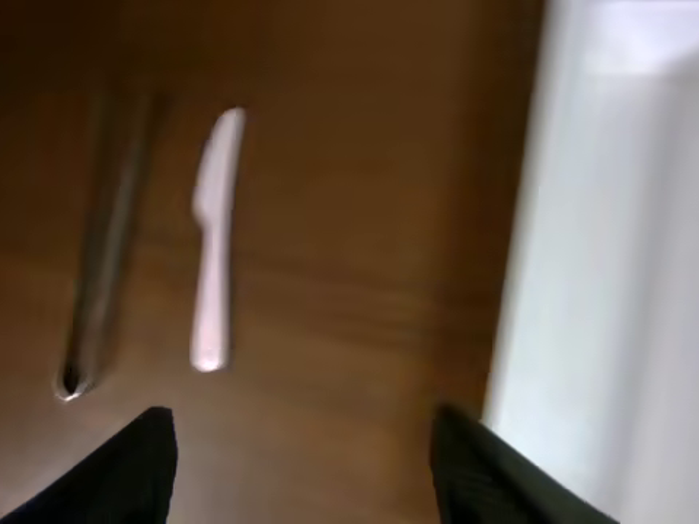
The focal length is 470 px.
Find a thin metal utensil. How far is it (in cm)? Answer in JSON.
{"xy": [125, 106], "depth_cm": 35.0}
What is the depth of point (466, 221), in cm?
27.8
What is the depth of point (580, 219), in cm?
26.1
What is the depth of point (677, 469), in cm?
23.6
